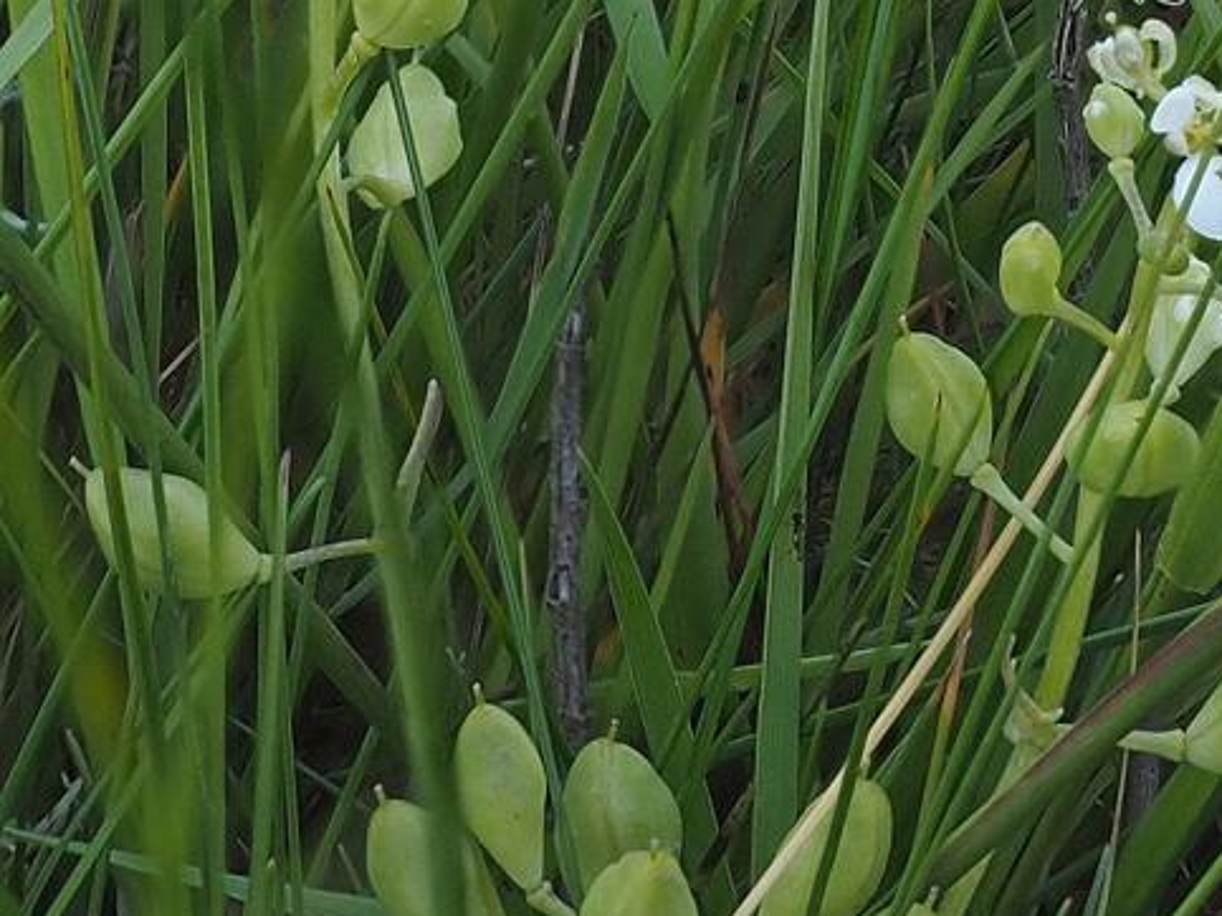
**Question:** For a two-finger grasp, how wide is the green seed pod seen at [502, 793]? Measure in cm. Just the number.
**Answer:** 0.5

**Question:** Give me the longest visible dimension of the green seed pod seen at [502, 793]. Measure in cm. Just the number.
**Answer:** 1.2

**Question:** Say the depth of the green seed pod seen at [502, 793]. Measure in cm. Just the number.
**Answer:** 20.2

